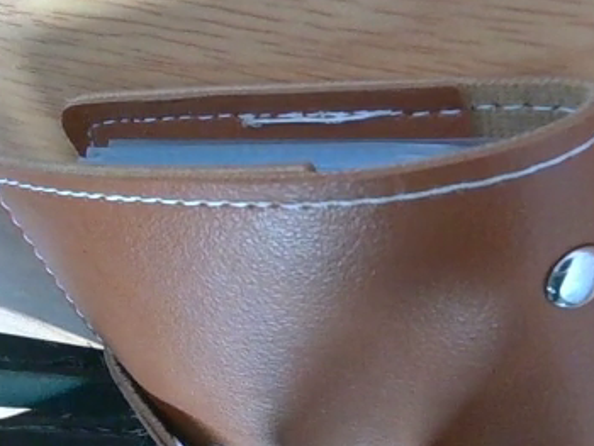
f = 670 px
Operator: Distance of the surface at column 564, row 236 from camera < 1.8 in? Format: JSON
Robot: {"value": false}
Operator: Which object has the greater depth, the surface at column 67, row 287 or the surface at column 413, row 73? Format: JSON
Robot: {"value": "surface at column 67, row 287"}
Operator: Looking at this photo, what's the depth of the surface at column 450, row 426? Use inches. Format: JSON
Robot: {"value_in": 3.1}
